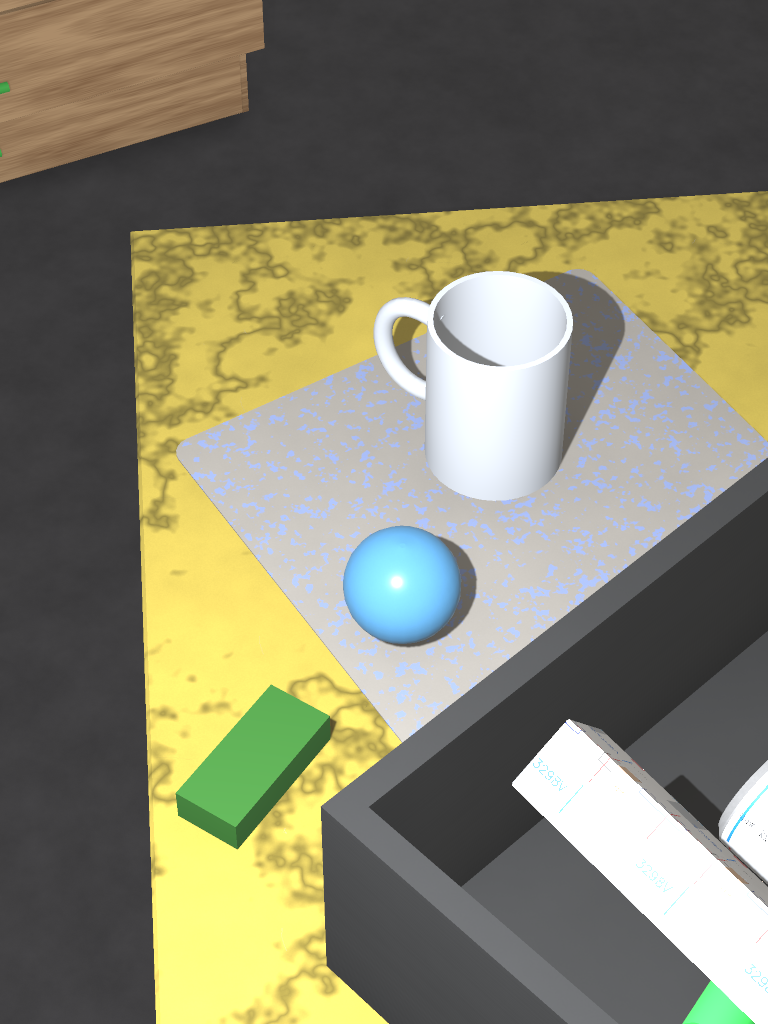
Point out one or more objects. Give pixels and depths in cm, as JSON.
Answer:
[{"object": "mug", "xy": [481, 405], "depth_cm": 111.8}, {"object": "ball", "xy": [402, 584], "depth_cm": 106.4}]

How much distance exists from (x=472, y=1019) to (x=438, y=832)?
0.09 metres

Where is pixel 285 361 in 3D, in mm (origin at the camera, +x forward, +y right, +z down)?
(1238, -54, -82)

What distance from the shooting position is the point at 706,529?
995mm

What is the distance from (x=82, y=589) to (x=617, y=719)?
126.4 centimetres

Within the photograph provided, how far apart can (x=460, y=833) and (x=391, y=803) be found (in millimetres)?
75

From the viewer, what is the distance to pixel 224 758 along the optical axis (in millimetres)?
1038

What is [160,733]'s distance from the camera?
107.0 cm

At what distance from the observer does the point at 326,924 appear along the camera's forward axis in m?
0.96

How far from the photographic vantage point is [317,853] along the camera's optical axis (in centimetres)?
102.5

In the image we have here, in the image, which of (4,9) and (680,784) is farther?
(4,9)

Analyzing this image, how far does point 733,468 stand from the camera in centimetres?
118.3

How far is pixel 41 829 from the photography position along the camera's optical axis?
204.2cm

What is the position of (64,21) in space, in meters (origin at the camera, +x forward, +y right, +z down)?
(2.416, -0.339, -0.520)

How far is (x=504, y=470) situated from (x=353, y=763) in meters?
0.18

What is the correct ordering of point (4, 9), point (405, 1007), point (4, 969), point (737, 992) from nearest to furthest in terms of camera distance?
point (737, 992) < point (405, 1007) < point (4, 969) < point (4, 9)

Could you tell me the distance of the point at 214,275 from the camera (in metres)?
1.28

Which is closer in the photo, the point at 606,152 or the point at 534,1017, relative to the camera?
the point at 534,1017
